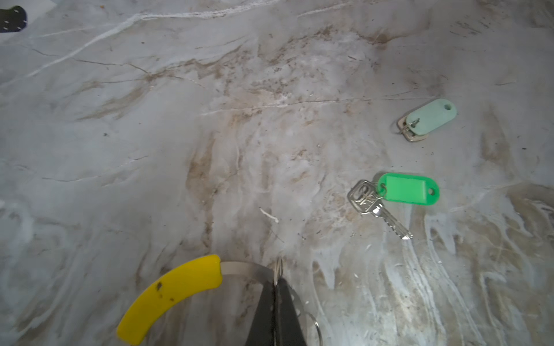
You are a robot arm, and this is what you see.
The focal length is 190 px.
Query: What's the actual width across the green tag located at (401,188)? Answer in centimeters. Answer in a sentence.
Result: The true width of the green tag located at (401,188) is 2.2 centimeters.
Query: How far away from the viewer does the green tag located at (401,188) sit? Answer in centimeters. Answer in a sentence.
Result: Along the camera's viewing axis, the green tag located at (401,188) is 15.7 centimeters out.
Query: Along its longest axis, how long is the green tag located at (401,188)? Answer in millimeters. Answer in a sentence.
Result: Physically, the green tag located at (401,188) is about 50 millimeters in length.
